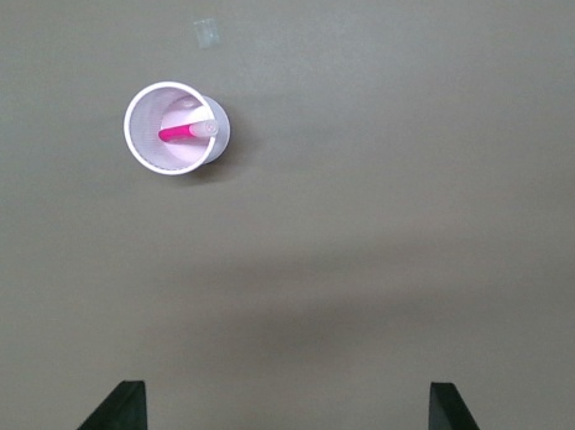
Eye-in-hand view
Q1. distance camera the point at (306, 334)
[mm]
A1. 599mm

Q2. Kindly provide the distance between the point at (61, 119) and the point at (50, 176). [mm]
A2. 69mm

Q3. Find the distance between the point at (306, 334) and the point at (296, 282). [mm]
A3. 68mm

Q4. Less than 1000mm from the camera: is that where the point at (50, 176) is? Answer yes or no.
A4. Yes

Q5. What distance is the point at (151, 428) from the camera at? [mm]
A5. 629mm

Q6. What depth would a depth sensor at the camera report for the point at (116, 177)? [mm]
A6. 582mm

